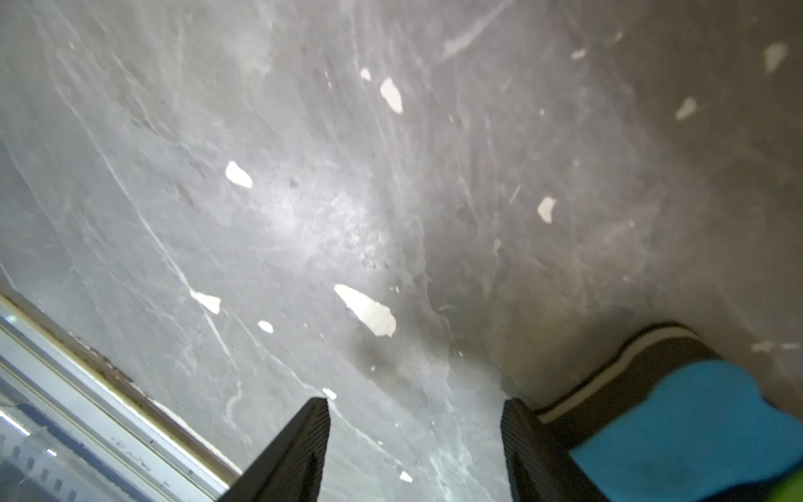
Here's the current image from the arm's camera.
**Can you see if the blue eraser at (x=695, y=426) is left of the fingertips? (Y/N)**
N.

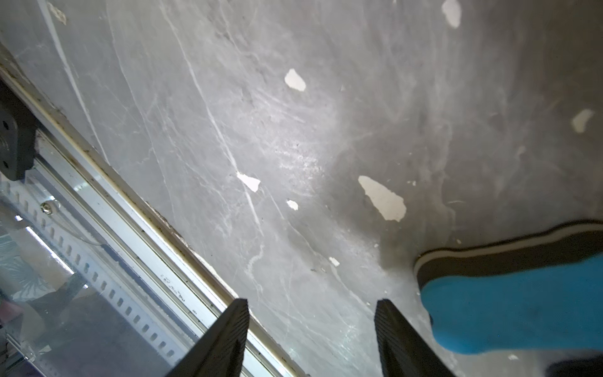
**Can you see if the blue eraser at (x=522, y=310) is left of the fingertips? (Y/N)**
N.

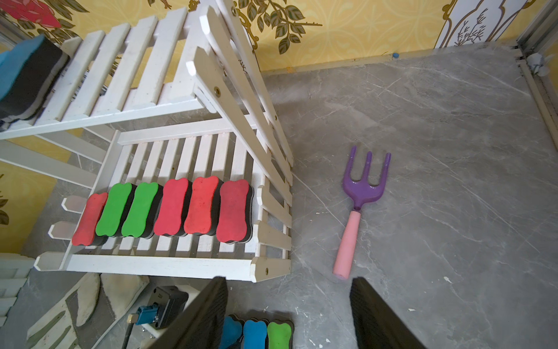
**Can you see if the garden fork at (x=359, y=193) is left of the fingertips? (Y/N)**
N.

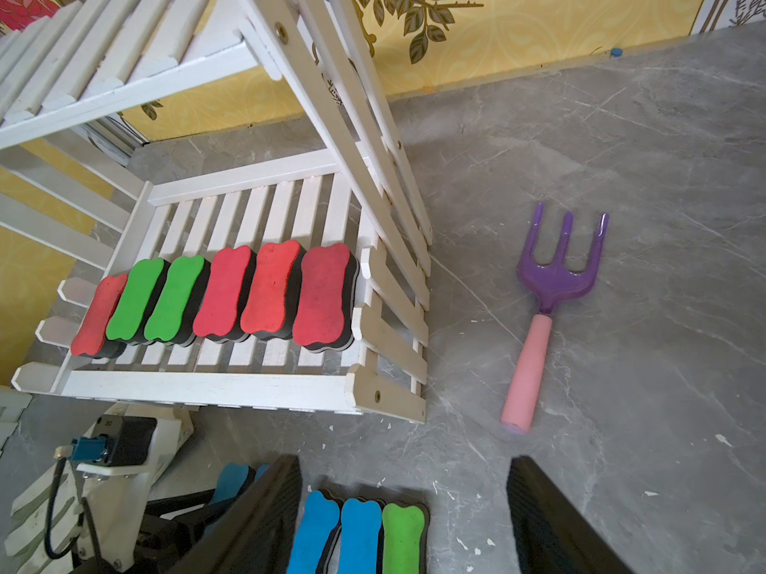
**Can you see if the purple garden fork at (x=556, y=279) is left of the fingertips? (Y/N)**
N.

